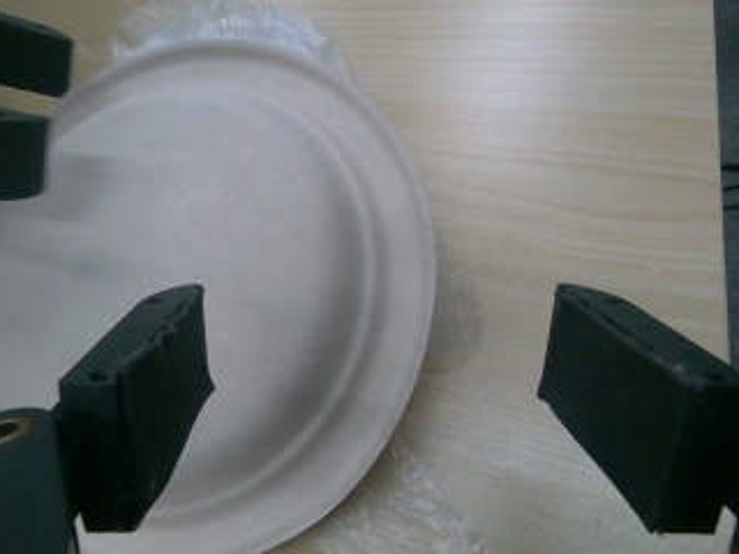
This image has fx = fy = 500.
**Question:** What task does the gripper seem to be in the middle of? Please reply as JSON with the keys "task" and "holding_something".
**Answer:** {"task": "possibly reaching toward the items on the table", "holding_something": false}

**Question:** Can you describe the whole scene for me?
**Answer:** A pale, round plate with a ridged rim sits on a light wood-grain table, with crinkled clear plastic peeking out around its edges. Dark gripper fingers reach into view from the left and right, open and not holding anything. A strip of something darker shows past the table's edge on the right.

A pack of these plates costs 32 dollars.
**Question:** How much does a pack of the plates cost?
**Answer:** 32 dollars

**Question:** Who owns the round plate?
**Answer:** The photo can't tell me who owns the plate.

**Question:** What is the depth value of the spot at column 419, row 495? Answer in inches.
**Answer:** About 5.7 inches.

